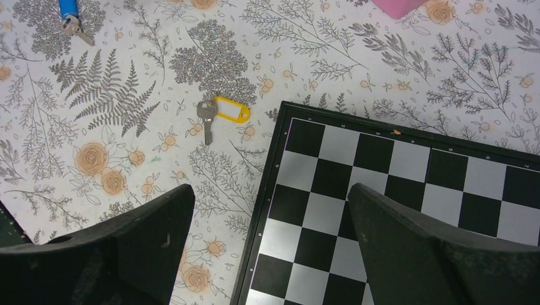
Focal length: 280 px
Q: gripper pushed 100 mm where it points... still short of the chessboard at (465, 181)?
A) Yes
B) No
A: B
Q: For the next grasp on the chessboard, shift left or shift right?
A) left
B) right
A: B
